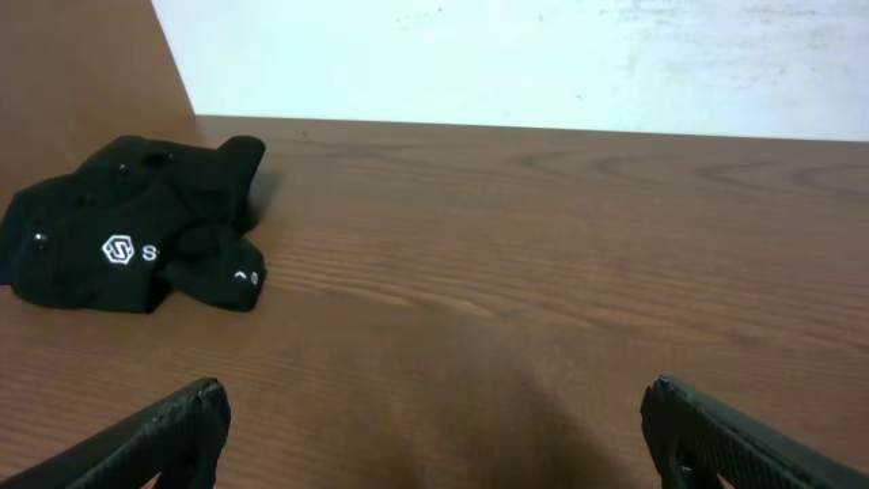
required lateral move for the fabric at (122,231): left
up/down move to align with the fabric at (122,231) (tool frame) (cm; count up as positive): -6
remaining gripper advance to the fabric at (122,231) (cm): 23
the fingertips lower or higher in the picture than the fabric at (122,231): lower
